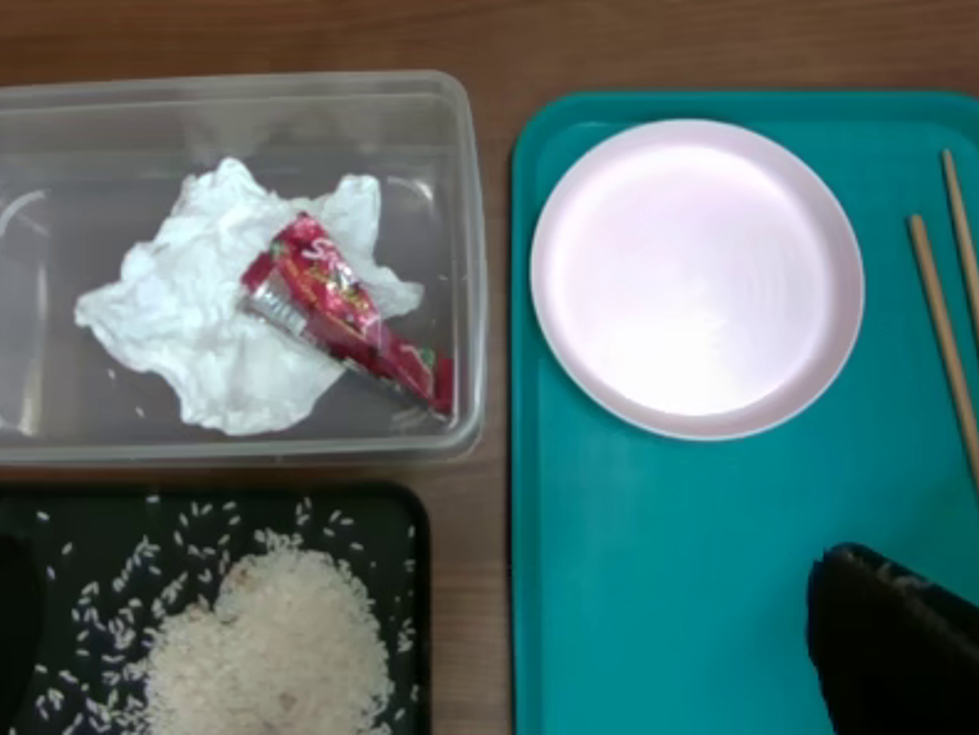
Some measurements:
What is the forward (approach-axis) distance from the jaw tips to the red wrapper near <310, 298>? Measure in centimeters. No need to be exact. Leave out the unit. 31
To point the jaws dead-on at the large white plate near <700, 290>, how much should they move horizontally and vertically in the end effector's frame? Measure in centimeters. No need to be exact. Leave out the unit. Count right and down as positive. [+16, +14]
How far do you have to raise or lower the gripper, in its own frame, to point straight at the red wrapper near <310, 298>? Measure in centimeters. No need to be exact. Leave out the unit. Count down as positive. +12
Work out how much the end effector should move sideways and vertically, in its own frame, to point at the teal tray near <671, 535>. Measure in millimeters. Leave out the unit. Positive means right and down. [+133, +244]
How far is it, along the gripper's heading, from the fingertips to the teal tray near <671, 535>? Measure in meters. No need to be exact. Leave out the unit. 0.27
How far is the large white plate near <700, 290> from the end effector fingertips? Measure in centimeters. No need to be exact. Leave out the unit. 41
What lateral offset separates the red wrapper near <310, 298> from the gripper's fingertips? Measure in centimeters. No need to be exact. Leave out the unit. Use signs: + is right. -6
